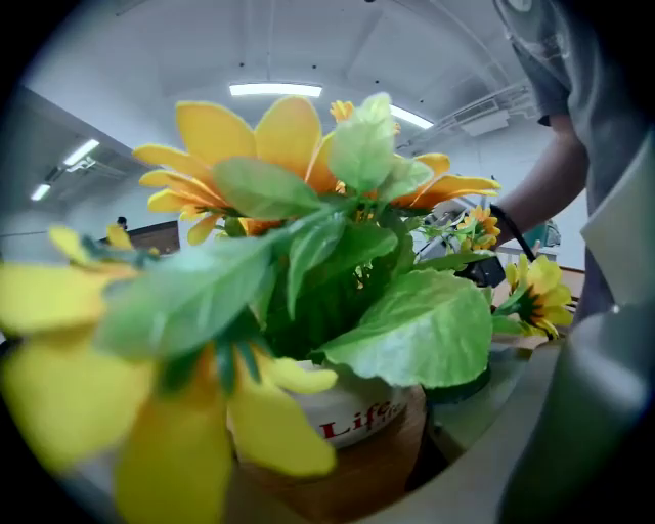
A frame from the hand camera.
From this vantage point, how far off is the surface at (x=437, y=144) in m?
3.08 m

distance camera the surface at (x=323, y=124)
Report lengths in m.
2.60 m

